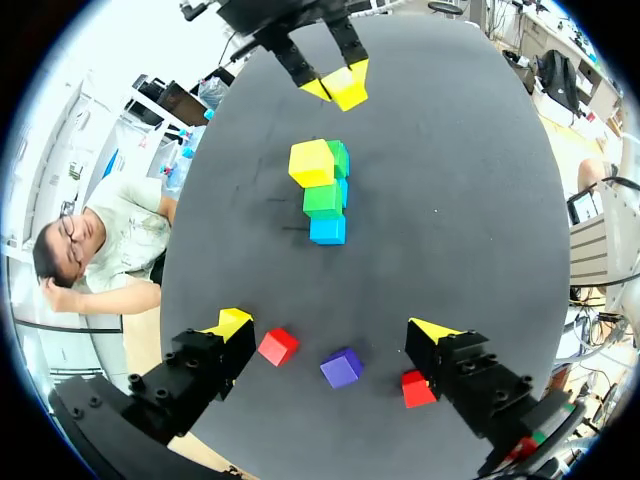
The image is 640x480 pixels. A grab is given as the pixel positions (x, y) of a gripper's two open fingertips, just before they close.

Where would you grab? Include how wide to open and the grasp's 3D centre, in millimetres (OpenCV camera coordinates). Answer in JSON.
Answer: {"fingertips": [[265, 332], [300, 359]], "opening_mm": 54, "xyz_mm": [-55, 118, 222]}

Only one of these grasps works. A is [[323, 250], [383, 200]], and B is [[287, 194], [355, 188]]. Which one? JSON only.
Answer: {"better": "B", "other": "misses"}

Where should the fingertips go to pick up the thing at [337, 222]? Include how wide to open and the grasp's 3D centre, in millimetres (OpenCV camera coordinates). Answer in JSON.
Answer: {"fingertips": [[292, 196], [349, 191]], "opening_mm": 55, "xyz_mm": [-9, -46, 185]}

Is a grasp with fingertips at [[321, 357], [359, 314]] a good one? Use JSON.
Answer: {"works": false, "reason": "slips"}

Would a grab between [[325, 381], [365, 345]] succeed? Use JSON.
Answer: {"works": true}

